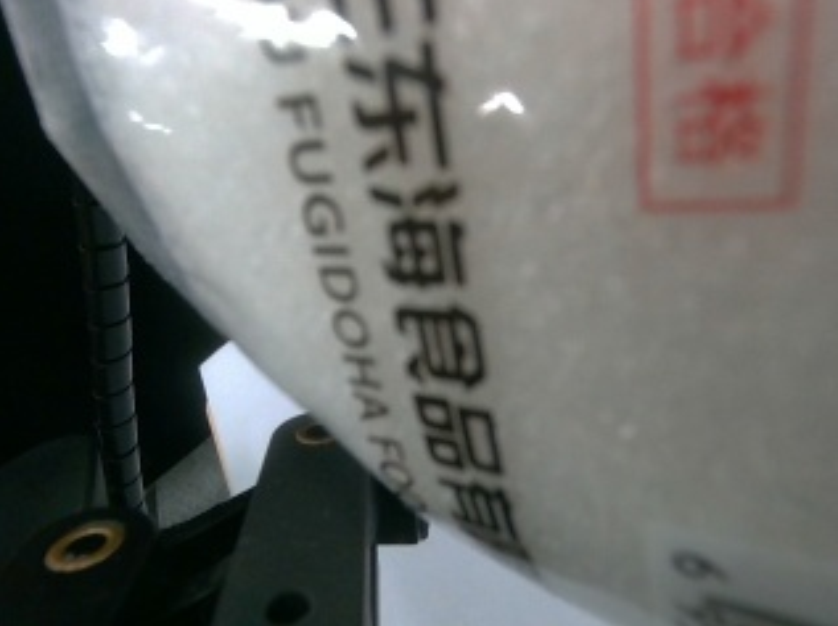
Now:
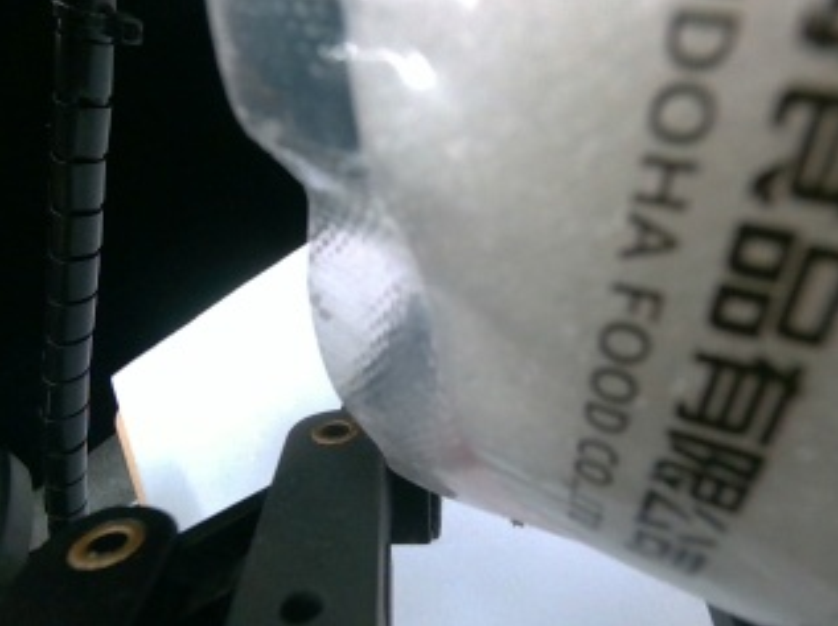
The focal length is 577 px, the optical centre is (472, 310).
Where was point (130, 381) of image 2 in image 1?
[215, 371]
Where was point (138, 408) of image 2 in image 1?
[222, 395]
